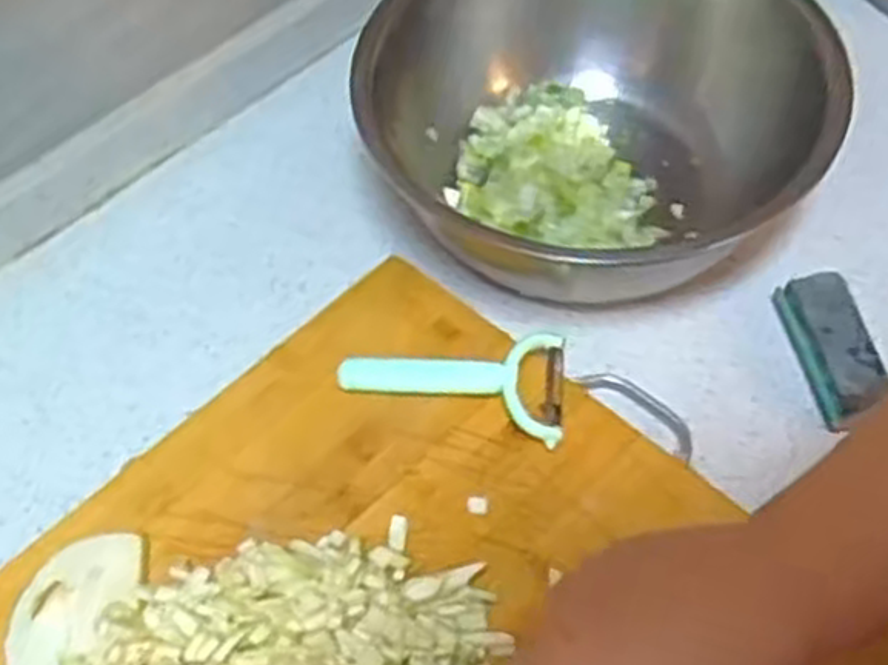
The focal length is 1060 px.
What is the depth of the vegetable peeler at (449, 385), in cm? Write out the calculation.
Edge pixels: (337, 368), (563, 430)
True size ≈ 12.7 cm
Apparent size = √((563 - 337)² + (430 - 368)²) = 234 px
Depth = focal length × true size / apparent size = 1060 × 12.7 / 234 = 57.5 cm
